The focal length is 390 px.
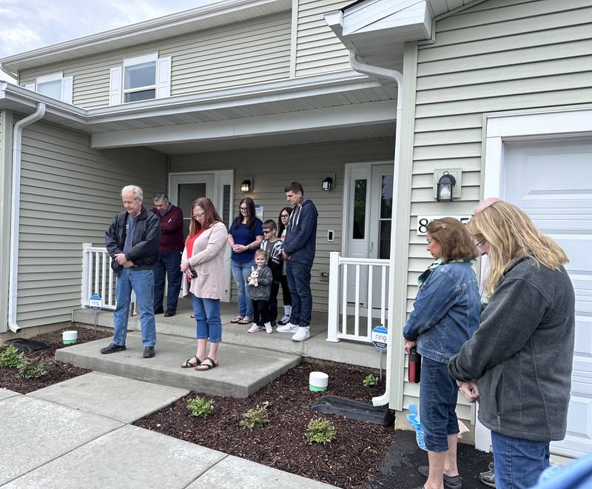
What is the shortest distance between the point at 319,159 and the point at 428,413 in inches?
176

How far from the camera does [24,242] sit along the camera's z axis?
4988 mm

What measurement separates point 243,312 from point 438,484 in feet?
10.9

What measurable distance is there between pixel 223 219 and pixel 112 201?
174 centimetres

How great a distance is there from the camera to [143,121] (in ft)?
17.0

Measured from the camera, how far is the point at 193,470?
2.26 meters

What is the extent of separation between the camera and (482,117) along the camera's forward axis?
2.70m

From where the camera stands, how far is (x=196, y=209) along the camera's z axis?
3529 mm

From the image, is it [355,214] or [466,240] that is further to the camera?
[355,214]

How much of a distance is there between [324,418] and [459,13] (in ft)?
10.1

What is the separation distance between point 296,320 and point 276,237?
3.44 ft

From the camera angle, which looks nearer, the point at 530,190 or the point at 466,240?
the point at 466,240

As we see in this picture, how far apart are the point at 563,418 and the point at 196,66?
292 inches

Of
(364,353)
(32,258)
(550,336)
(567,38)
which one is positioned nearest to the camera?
(550,336)

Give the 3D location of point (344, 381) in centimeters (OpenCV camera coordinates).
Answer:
(45, 127, 366)

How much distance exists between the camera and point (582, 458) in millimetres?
590

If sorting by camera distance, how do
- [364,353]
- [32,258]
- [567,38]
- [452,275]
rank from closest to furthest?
[452,275] < [567,38] < [364,353] < [32,258]

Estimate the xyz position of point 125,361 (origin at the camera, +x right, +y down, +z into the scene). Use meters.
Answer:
(-1.65, 1.12, 3.80)

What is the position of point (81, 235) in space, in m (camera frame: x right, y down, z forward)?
(-3.12, -0.12, 5.73)

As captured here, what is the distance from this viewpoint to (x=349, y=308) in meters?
5.61

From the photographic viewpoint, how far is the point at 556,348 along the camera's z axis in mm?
1315

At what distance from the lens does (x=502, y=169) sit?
2.69 metres
